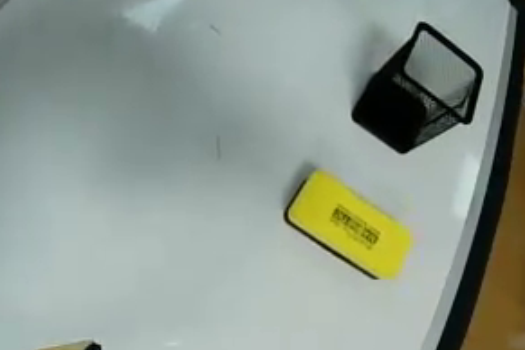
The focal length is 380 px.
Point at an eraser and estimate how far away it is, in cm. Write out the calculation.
Position in the image: (349, 222)
Edges: (298, 190), (404, 263)
Apparent size = sqrt((404 - 298)^2 + (263 - 190)^2) = 129 px
True size ≈ 11.2 cm
Depth = focal length * true size / apparent size = 380 * 11.2 / 129 = 33.0 cm
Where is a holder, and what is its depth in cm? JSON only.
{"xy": [417, 91], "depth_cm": 29.7}
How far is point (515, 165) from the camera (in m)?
1.574
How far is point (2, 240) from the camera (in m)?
0.231
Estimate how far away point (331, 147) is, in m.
0.359
